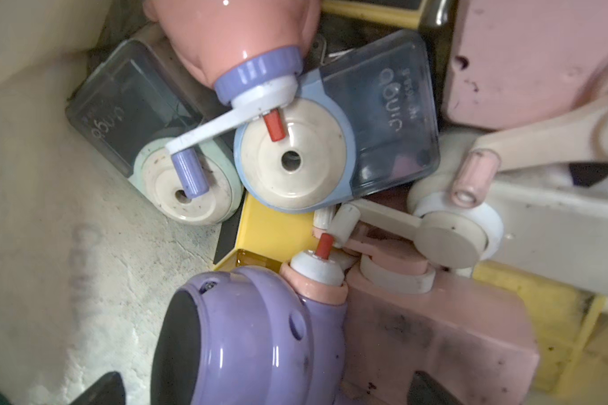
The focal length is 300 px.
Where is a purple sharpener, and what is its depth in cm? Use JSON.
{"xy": [248, 362], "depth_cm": 10.5}
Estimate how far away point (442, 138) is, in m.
0.135
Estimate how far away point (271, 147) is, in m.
0.132
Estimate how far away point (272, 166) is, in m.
0.136
